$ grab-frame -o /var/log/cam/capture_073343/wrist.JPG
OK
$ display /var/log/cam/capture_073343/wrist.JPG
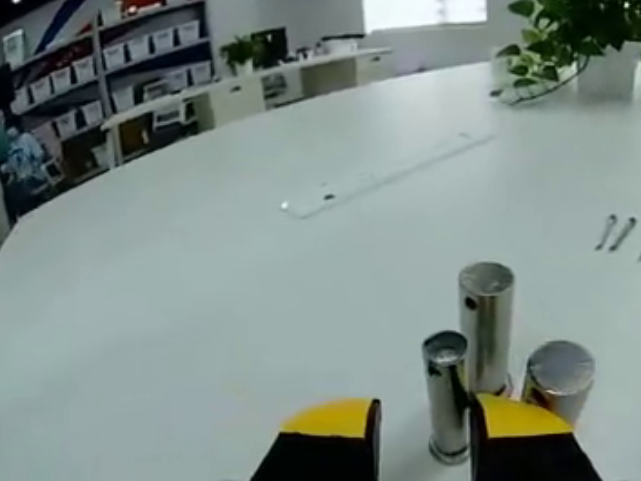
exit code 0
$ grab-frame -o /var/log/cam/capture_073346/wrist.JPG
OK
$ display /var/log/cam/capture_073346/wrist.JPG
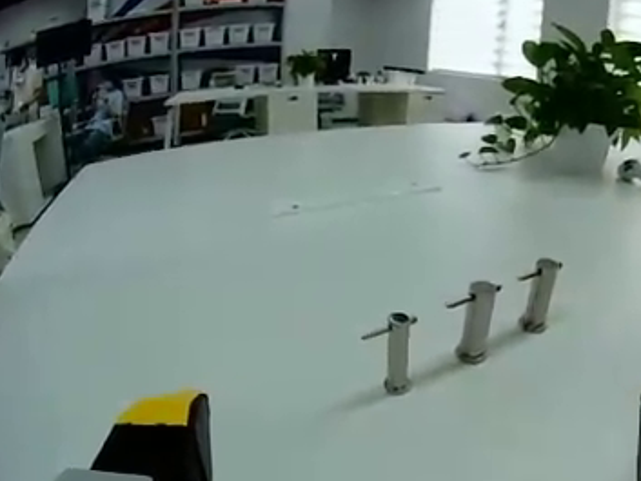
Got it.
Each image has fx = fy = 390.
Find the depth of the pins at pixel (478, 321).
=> I'd say 25.5 cm.
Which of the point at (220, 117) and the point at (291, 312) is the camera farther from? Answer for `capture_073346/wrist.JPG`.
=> I'd go with the point at (220, 117).
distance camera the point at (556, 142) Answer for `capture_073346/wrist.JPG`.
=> The camera is 73.3 cm from the point at (556, 142).
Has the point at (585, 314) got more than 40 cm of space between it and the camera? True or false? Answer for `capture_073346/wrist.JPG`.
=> false
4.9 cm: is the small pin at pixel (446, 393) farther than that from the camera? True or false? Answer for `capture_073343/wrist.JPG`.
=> true
